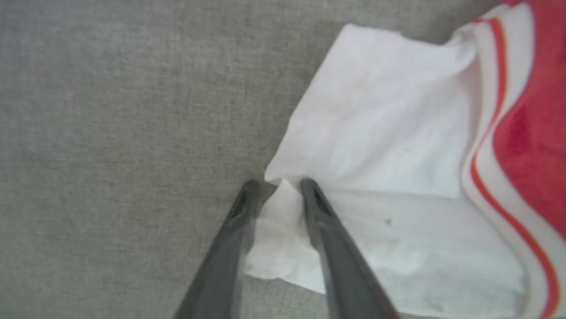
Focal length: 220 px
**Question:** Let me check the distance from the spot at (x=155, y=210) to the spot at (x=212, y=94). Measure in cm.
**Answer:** Around 5.9 cm, point to point.

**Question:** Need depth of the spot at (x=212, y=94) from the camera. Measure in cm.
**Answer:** Roughly 8.9 cm from the viewpoint.

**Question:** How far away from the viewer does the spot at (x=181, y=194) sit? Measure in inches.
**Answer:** Approximately 3.8 in.

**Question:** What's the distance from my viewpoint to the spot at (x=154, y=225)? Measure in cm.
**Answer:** 9.9 cm.

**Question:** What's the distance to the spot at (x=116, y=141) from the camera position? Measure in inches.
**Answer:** Depth: 3.6 in.

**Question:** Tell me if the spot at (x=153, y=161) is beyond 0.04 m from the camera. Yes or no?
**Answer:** Yes.

